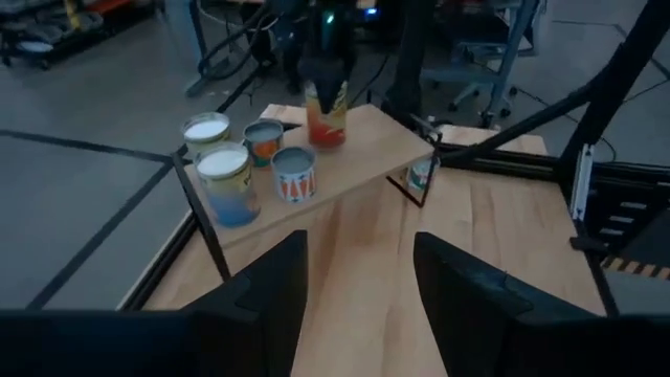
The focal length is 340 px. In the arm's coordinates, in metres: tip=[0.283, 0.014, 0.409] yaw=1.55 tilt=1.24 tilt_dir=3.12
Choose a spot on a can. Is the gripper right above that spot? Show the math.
Can: pixel (222, 162)
Spot straight below the gripper: below the image
Error right in the image: about -0.155 m
Error up in the image: about 0.279 m
Image right, in the arm's axes = (cos(yaw), sin(yaw)) = (cos(1.55), sin(1.55)) = (0.021, 1.000)
Image up, in the arm's axes = (-sin(yaw), cos(yaw)) = (-1.000, 0.021)
Move = error right * image right + error up * image up = -0.155 * (0.021, 1.000) + 0.279 * (-1.000, 0.021) = (-0.282, -0.149) m
Target = tip + move = (0.283, 0.014) + (-0.282, -0.149) = (0.001, -0.135) m
Length of the move = sqrt((-0.282)^2 + (-0.149)^2) = 0.319 m
Lined up (within 0.02 m)? 0.319 >= 0.02, so no
